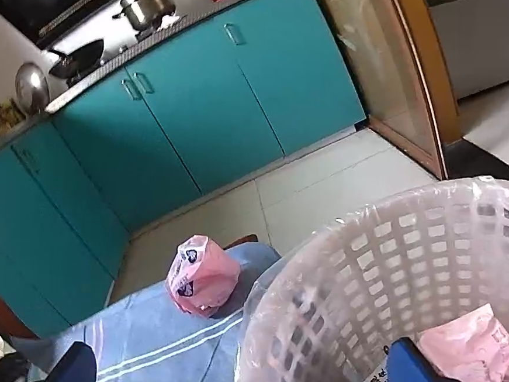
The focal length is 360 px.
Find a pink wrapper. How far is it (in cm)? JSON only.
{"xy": [202, 278], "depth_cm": 33.9}
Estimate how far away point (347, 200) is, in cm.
123.3
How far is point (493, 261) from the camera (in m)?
0.27
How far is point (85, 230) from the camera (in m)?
1.43
